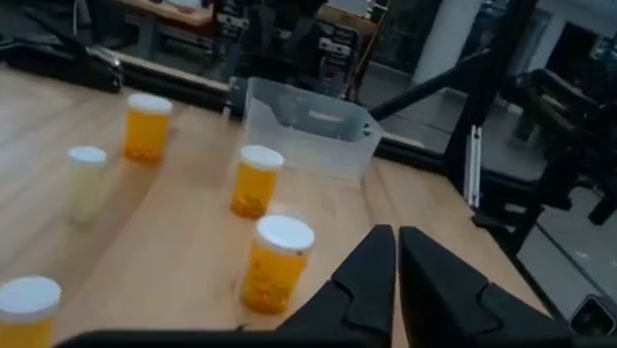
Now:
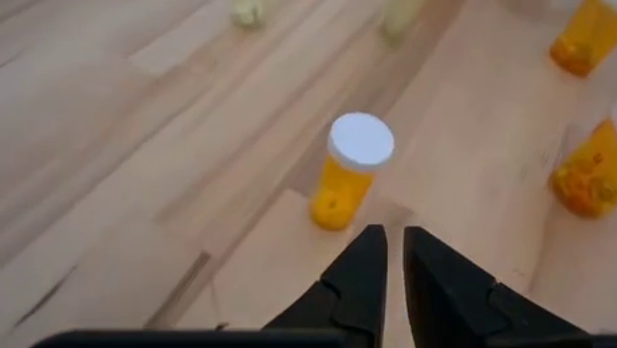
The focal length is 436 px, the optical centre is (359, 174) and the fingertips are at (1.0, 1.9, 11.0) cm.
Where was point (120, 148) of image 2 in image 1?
out of view
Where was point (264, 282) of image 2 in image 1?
out of view
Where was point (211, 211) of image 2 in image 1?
out of view
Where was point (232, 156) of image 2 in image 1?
out of view
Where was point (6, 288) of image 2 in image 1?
out of view
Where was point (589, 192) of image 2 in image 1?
[269, 295]
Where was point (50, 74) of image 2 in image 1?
out of view
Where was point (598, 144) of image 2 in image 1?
[256, 255]
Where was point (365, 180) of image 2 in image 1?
[42, 331]
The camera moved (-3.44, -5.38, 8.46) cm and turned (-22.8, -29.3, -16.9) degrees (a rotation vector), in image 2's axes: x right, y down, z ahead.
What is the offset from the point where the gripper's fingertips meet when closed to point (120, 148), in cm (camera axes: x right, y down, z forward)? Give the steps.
Match in image 1: out of view, so can't triangulate
Estimated depth ≈ 21.1 cm
Right of the camera = (x - centre x) · depth / focal length = (120 - 359) · 21.1 / 436 = -11.6 cm
Down from the camera = (y - centre y) · depth / focal length = (148 - 174) · 21.1 / 436 = -1.3 cm
From the fingertips = (right, down, depth) - fingertips = (-11.6, -1.3, 21.1) - (1.0, 1.9, 11.0) = (-12.6, -3.2, 10.1) cm
If I closed now, would that point be between the fingertips? no
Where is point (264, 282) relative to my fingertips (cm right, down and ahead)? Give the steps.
Match in image 1: out of view, so can't triangulate
Estimated depth ≈ 19.3 cm
Right of the camera = (x - centre x) · depth / focal length = (264 - 359) · 19.3 / 436 = -4.2 cm
Down from the camera = (y - centre y) · depth / focal length = (282 - 174) · 19.3 / 436 = 4.8 cm
From the fingertips = (right, down, depth) - fingertips = (-4.2, 4.8, 19.3) - (1.0, 1.9, 11.0) = (-5.2, 2.9, 8.3) cm
If I closed now, would that point be between the fingertips? no
